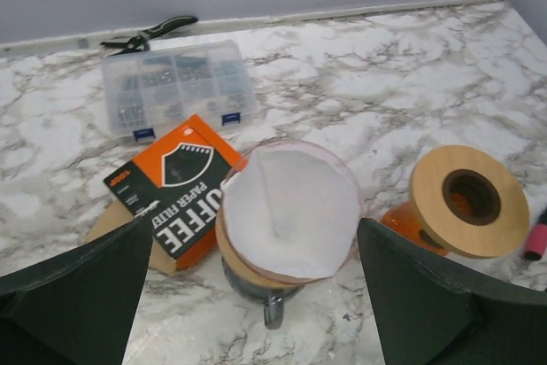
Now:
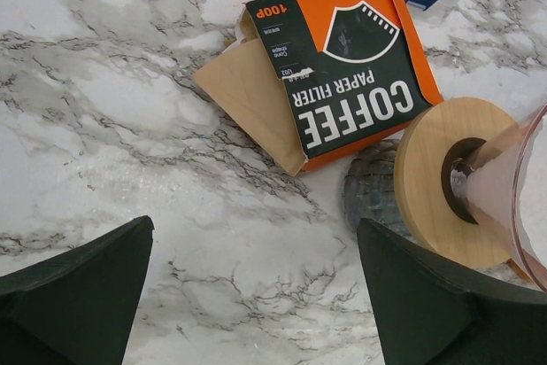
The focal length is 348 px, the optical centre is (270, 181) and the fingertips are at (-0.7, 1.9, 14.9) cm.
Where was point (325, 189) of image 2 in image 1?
[215, 272]
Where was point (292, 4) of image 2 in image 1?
[133, 167]
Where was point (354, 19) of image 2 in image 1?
[178, 156]
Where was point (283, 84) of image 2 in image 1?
[138, 219]
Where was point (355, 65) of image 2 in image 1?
[188, 184]
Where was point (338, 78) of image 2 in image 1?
[179, 197]
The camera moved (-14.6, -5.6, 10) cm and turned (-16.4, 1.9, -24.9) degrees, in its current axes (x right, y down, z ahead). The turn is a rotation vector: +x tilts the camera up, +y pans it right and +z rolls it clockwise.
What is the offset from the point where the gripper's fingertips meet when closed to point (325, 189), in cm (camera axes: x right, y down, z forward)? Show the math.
In image 1: (215, 272)
Lens distortion: small
Corrected for the turn = (215, 272) rotated by (16.4, -1.9, 24.9) degrees = (193, 140)
Shift in x = 193 - 325 = -132 px
Pixels from centre = 193 - 270 = -77 px
Depth = (focal length * move right - pixels from centre * move ahead) / shift = (348 * (-14.6) - (-77) * 10) / (-132) = (-5080.8 - (-770)) / (-132) = -4310.8 / (-132) = 32.7 cm
Right of the camera = (x - centre x) * depth / focal length = (325 - 270) * 32.7 / 348 = 5.2 cm
Down from the camera = (y - centre y) * depth / focal length = (189 - 181) * 32.7 / 348 = 0.8 cm
From the fingertips = (right, down, depth) - fingertips = (5.2, 0.8, 32.7) - (-0.7, 1.9, 14.9) = (5.9, -1.1, 17.8) cm
Between the fingers? no
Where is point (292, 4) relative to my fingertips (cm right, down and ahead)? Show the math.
In image 1: (133, 167)
Lens distortion: small
Corrected for the turn = (133, 167) rotated by (16.4, -1.9, 24.9) degrees = (151, -1)
Shift in x = 151 - 292 = -141 px
Pixels from centre = 151 - 270 = -119 px
Depth = (focal length * move right - pixels from centre * move ahead) / shift = (348 * (-14.6) - (-119) * 10) / (-141) = (-5080.8 - (-1190)) / (-141) = -3890.8 / (-141) = 27.6 cm
Right of the camera = (x - centre x) * depth / focal length = (292 - 270) * 27.6 / 348 = 1.7 cm
Down from the camera = (y - centre y) * depth / focal length = (4 - 181) * 27.6 / 348 = -14.0 cm
From the fingertips = (right, down, depth) - fingertips = (1.7, -14.0, 27.6) - (-0.7, 1.9, 14.9) = (2.4, -15.9, 12.7) cm
Between the fingers? no
